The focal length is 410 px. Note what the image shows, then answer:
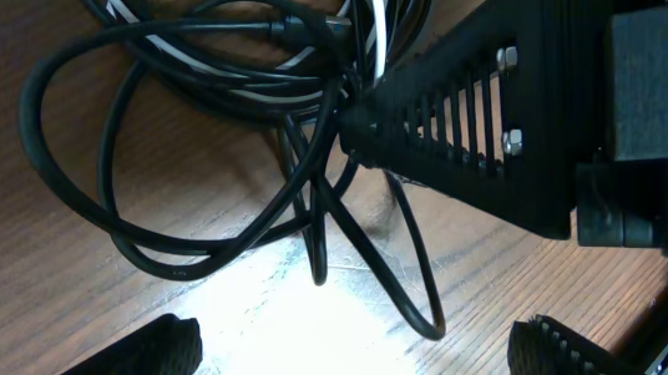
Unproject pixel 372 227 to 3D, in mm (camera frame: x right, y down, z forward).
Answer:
(19, 19, 196)

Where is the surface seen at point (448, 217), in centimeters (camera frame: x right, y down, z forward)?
(6.0, 1.6, 20.9)

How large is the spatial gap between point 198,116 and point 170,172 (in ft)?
0.083

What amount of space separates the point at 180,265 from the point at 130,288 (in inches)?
0.84

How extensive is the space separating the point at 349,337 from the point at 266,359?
4.1 centimetres

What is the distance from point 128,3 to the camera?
15.3 cm

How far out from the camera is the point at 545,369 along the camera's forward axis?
0.086 metres

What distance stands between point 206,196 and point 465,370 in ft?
0.546

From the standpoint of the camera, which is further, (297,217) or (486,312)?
(486,312)

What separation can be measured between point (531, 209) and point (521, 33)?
0.042 meters

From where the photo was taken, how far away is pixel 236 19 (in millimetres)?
170

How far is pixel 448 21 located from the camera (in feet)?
0.665

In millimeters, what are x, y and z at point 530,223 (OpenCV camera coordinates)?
(49, 9, 98)

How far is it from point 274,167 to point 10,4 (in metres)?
0.107

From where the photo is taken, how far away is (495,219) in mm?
219

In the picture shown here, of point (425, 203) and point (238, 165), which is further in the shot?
point (425, 203)

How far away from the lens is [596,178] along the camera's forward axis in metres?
0.078

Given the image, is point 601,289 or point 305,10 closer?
point 305,10

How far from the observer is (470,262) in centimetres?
21.5

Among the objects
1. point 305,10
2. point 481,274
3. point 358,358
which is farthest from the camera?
point 481,274

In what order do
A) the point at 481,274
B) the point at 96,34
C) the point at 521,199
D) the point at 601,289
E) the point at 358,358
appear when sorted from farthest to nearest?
1. the point at 601,289
2. the point at 481,274
3. the point at 358,358
4. the point at 96,34
5. the point at 521,199

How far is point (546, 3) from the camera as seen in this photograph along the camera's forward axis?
0.285 feet

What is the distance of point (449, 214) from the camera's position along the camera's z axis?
209 mm
